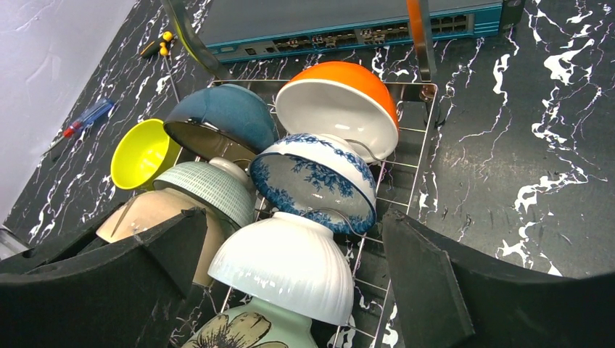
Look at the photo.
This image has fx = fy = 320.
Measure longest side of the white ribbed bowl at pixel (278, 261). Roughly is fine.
10 centimetres.
